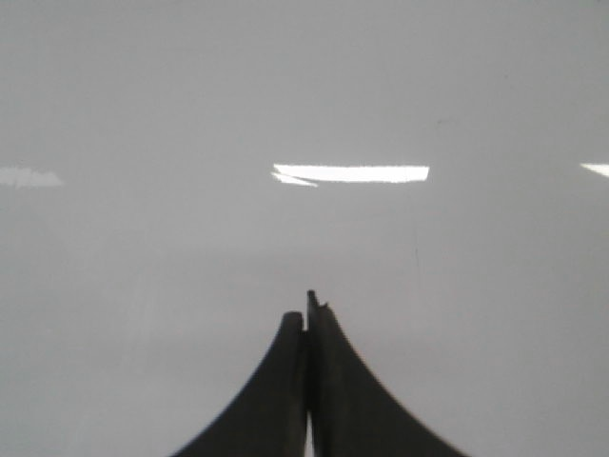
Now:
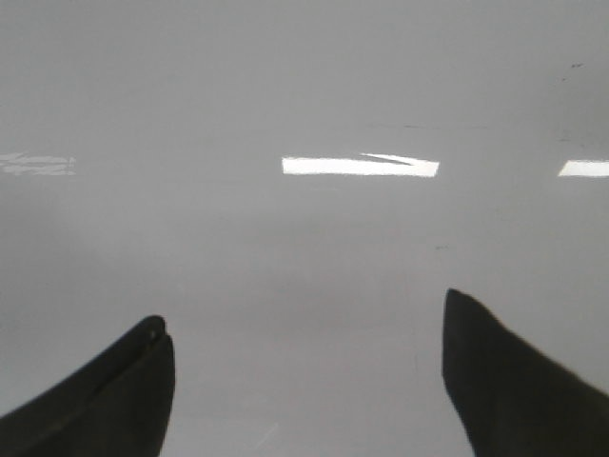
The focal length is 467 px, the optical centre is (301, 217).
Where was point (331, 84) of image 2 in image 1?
out of view
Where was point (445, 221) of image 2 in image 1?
[448, 91]
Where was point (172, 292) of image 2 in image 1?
[136, 183]
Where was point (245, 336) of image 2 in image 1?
[221, 230]
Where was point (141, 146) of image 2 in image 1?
[99, 15]
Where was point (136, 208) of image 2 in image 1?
[94, 87]
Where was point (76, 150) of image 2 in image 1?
[26, 23]
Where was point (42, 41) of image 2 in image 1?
out of view
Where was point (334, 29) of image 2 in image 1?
out of view
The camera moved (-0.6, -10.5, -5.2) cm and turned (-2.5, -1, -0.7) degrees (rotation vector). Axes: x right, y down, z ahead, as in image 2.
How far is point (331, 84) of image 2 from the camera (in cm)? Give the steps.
Same point in image 1: out of view, so can't triangulate
Depth by eye ≈ 38.2 cm
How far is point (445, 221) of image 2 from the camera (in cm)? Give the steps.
Same point in image 1: (448, 91)
Lens distortion: small
Without the rotation = (448, 91) rotated by (2.5, 1, 0.7) degrees = (461, 70)
Parallax in y = 70 - 221 = -151 px
Pixels from centre = 70 - 217 = -147 px
Depth = (focal length * move down - pixels from centre * move ahead) / parallax = (467 * (-10.5) - (-147) * (-5.2)) / (-151) = (-4903.5 - 764.4) / (-151) = -5667.9 / (-151) = 37.5 cm
